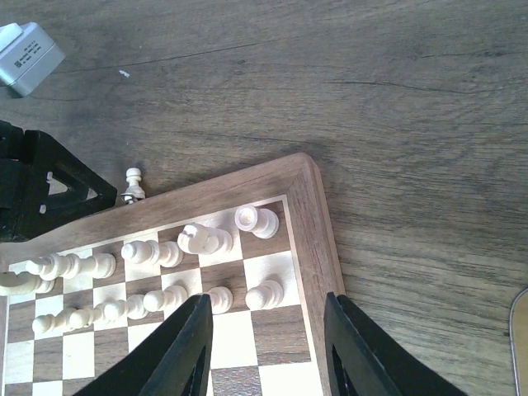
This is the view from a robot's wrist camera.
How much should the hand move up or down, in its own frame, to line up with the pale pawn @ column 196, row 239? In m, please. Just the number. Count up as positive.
-0.024
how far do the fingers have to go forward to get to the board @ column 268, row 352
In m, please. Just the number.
0.053
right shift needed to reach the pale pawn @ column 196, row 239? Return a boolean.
False
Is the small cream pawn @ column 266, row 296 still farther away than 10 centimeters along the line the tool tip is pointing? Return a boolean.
False
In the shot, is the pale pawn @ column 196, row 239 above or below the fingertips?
Above
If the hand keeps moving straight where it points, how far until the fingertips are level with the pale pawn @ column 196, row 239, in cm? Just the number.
7.8
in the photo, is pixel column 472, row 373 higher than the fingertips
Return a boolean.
False
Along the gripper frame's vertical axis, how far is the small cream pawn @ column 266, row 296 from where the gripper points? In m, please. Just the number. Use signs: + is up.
-0.048
